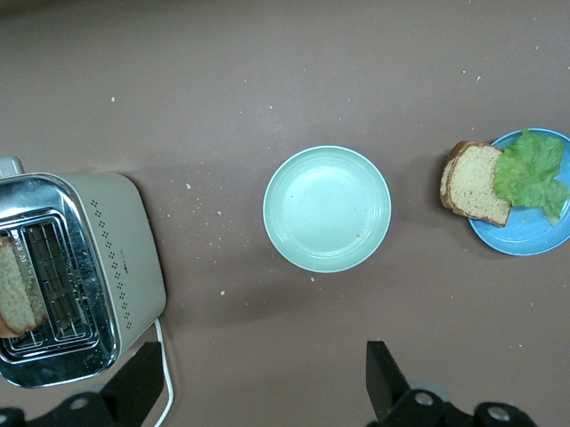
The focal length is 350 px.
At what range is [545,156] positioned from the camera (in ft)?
1.610

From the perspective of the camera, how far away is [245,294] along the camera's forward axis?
574mm

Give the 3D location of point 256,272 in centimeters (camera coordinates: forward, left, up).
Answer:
(57.0, 5.2, -9.1)

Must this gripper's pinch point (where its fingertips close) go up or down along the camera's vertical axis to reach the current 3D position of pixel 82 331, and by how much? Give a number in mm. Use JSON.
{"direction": "down", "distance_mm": 70}

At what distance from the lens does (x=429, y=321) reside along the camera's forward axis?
1.900 ft

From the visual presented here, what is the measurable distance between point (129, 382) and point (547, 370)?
71.9cm

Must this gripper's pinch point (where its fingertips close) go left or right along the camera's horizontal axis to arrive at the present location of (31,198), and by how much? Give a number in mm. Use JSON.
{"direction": "left", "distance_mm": 268}

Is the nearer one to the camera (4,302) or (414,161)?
(4,302)

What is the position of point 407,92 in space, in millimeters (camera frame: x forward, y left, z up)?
(534, -186, 195)

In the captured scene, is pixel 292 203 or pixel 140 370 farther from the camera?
pixel 292 203

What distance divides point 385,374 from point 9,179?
1.424 ft

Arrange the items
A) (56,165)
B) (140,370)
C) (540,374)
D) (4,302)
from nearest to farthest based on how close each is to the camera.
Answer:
1. (140,370)
2. (4,302)
3. (56,165)
4. (540,374)

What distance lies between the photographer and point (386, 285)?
57.2 cm

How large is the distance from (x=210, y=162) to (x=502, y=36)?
1.609 feet

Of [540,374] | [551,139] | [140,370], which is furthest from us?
[540,374]

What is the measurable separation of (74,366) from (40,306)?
0.079m

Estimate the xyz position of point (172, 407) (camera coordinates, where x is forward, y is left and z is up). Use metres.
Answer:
(0.599, 0.202, -0.333)

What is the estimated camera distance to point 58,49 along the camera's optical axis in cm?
52.6

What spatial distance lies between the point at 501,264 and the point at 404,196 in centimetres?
20.1

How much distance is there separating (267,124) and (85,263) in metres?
0.319

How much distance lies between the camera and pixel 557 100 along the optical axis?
53.5 centimetres

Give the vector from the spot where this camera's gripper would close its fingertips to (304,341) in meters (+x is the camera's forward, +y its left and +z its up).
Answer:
(0.419, -0.038, -0.148)

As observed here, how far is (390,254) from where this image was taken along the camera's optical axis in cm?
56.5

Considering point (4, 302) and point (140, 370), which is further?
point (4, 302)

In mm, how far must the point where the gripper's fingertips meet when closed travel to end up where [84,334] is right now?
331

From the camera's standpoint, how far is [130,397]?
0.390 feet

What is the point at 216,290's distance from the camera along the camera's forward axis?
573 mm
